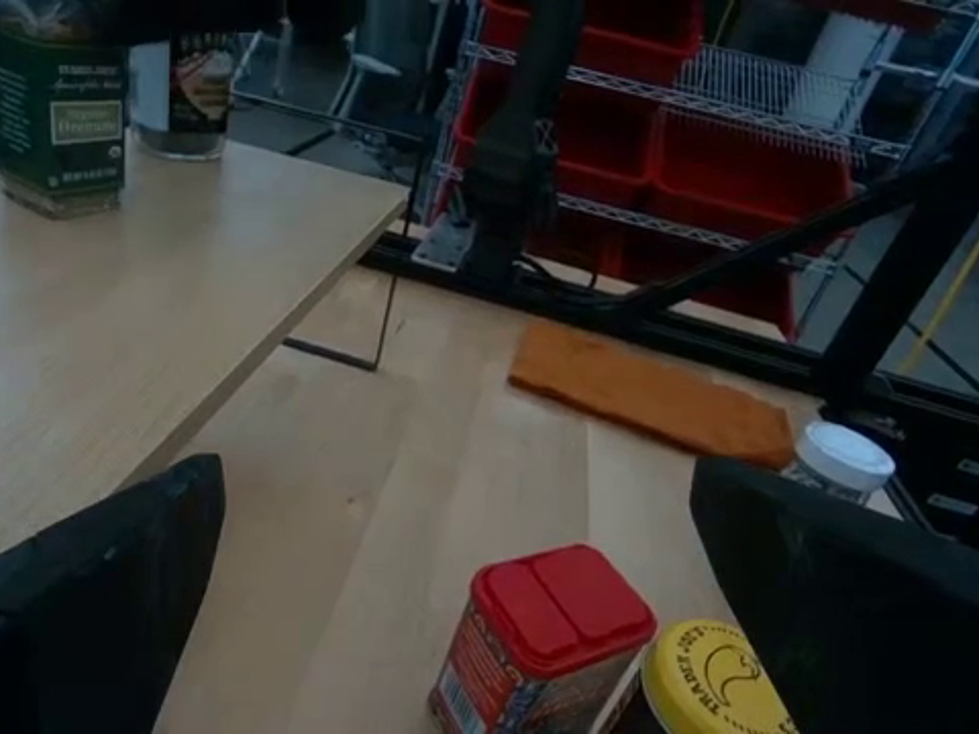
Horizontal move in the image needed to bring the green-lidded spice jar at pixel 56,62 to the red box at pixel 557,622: right.
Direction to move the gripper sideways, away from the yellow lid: left.
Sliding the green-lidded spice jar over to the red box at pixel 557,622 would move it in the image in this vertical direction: down.
